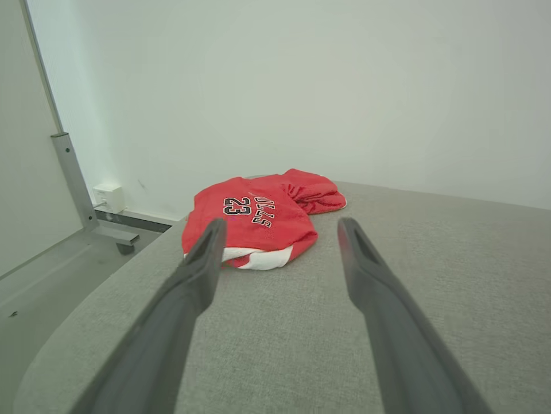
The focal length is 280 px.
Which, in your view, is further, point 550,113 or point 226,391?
point 550,113

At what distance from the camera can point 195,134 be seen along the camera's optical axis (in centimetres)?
79.5

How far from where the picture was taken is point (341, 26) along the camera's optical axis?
583 millimetres

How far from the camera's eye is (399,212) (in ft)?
1.302

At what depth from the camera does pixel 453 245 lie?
31.8 centimetres

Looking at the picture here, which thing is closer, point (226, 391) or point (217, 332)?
point (226, 391)

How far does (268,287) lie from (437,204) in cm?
31.0

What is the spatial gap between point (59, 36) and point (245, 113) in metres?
0.572

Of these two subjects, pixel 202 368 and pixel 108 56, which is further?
pixel 108 56

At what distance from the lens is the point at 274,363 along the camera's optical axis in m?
0.214

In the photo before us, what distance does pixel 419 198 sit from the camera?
444mm

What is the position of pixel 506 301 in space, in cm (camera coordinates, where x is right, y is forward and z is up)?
(21.8, 24.3, -8.9)

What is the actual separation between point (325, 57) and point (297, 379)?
627 millimetres

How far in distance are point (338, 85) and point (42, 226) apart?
872mm

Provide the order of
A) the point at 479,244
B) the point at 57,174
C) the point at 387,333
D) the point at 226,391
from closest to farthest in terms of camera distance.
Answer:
the point at 387,333, the point at 226,391, the point at 479,244, the point at 57,174

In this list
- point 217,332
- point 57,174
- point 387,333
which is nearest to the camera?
point 387,333

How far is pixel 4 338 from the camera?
2.023 ft

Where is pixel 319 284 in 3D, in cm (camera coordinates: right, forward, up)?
(4.7, 27.7, -7.9)

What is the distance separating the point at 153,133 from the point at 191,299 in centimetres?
87.5

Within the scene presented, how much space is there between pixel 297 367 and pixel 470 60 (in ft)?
2.109

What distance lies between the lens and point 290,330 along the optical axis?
0.237 m

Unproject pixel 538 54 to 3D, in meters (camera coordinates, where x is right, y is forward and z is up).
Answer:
(0.496, 0.491, 0.288)

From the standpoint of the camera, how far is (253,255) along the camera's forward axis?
29.0cm
